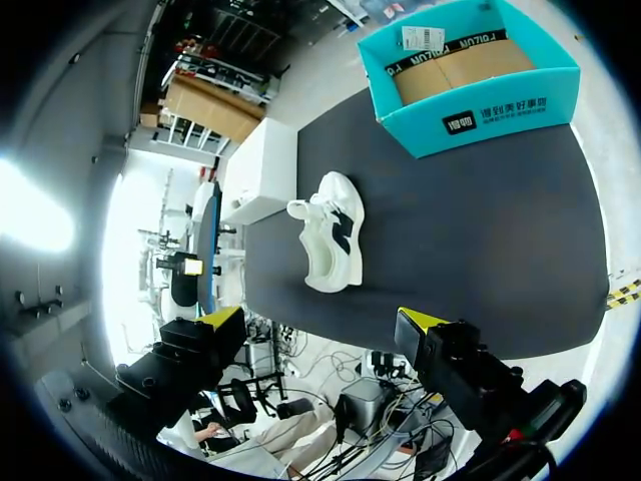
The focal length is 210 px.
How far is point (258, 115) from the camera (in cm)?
308.3
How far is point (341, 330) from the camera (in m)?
0.50
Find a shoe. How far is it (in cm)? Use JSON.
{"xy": [330, 235], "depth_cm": 43.2}
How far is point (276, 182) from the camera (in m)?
0.64
